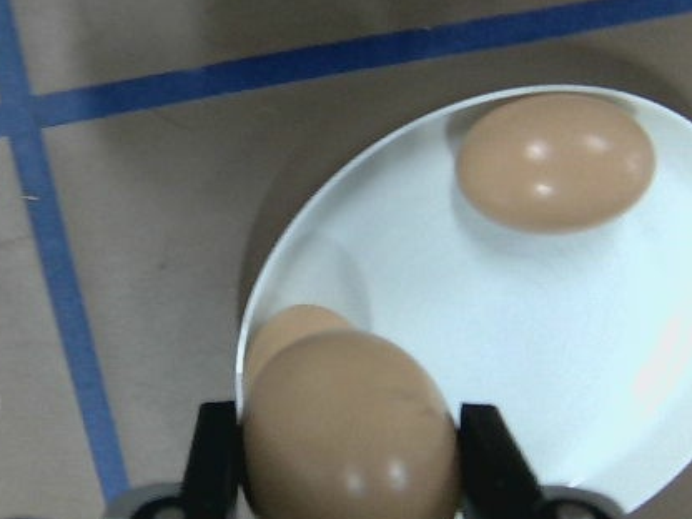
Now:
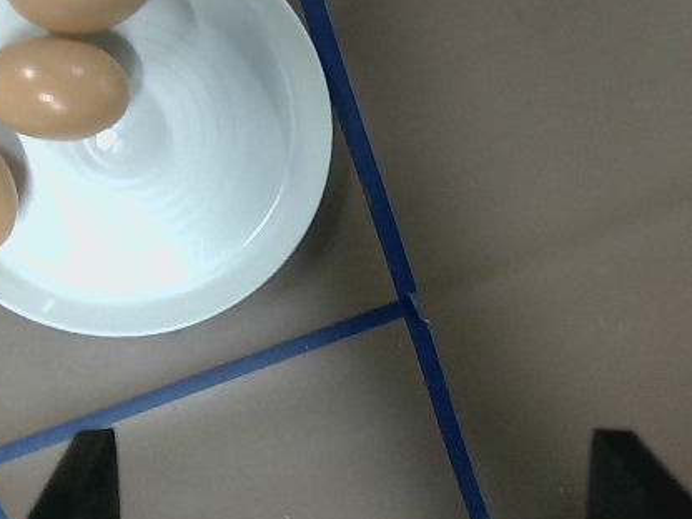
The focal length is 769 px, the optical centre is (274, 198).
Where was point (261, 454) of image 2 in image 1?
out of view
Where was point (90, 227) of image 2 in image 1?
hidden
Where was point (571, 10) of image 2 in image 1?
out of view
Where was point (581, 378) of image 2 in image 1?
out of view
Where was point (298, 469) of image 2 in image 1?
out of view
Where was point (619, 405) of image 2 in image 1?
out of view
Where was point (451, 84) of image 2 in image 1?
out of view
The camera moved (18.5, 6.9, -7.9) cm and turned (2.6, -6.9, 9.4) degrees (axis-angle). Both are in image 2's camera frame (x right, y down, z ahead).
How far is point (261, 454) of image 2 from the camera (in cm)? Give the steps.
Match in image 1: out of view, so can't triangulate
Estimated depth ~ 39.9 cm
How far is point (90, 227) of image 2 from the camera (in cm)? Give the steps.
Match in image 1: hidden, so can't triangulate
Estimated depth ~ 35.0 cm
